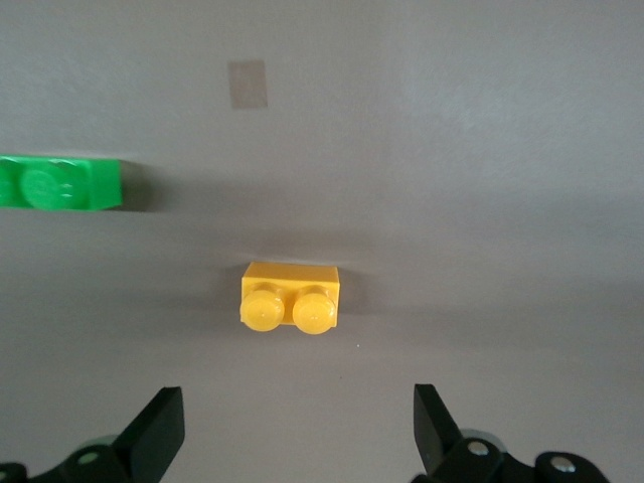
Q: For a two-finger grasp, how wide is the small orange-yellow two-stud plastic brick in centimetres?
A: 4.2
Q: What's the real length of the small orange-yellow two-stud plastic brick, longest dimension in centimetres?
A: 6.1
